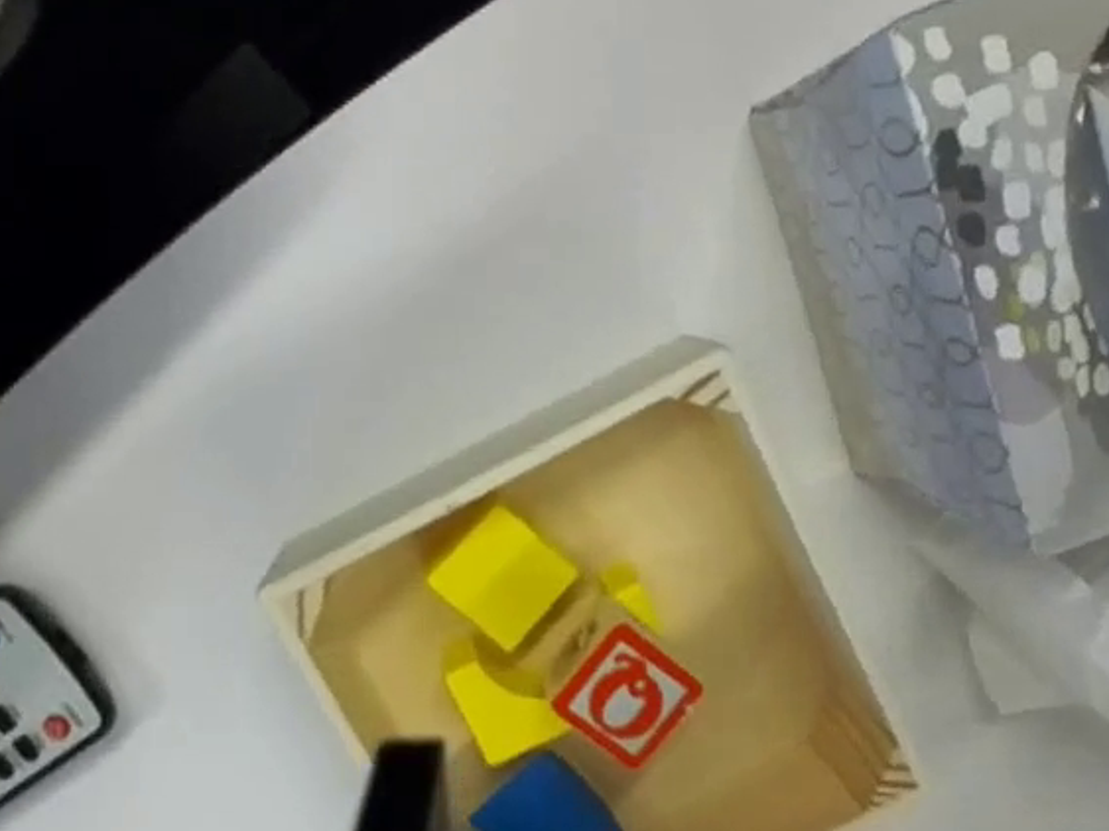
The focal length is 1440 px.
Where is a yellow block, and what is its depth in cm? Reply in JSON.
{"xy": [501, 575], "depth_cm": 36.8}
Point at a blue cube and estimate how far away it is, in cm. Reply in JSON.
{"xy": [544, 822], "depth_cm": 40.6}
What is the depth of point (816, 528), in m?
0.42
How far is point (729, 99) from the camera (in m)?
0.39
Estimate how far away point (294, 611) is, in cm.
34.4
